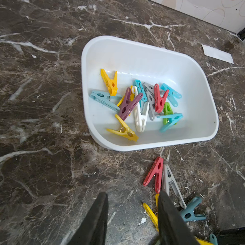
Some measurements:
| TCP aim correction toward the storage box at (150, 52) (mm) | 32 right, 81 up |
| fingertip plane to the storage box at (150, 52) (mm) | 210 |
